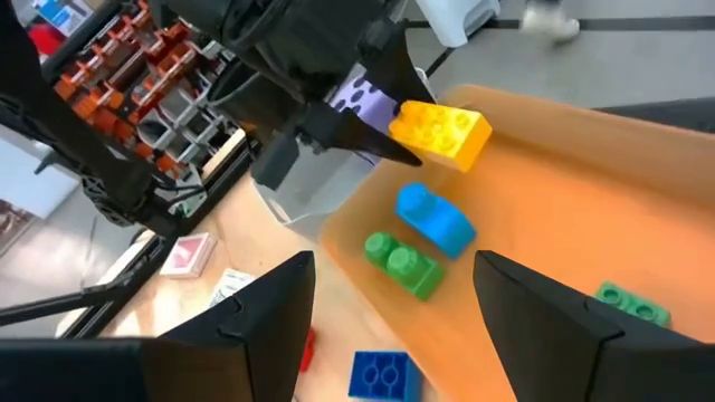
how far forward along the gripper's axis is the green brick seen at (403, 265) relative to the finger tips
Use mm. 143 millimeters.
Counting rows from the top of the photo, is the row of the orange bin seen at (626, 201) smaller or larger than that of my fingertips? Smaller.
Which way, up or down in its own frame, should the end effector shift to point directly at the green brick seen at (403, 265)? Down.
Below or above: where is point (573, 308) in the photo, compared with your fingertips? Below.
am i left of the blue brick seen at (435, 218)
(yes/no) Yes.
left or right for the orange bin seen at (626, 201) Right.
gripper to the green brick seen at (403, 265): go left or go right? Right.
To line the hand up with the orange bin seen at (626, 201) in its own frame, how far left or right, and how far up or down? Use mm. 169 millimeters to the right, 28 millimeters down.
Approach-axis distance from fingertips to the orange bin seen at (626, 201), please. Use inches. 5.1 inches.
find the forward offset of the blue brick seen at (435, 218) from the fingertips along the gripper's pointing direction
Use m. 0.162 meters.
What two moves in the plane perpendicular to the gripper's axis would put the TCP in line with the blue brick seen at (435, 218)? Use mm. 48 millimeters to the right, 54 millimeters down.
